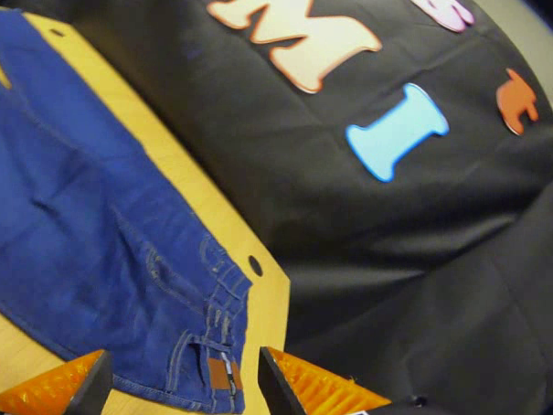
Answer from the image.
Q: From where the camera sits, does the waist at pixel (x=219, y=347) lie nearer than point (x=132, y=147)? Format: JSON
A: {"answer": true}
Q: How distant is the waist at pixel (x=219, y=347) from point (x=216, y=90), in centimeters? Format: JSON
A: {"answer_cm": 59.3}
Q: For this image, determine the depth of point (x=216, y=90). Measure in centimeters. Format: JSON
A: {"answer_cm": 62.1}
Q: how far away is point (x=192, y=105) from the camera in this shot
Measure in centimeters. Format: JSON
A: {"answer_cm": 63.8}
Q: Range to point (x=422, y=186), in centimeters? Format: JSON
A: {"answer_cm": 72.0}
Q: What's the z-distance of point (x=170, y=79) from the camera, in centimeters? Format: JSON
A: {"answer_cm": 61.2}
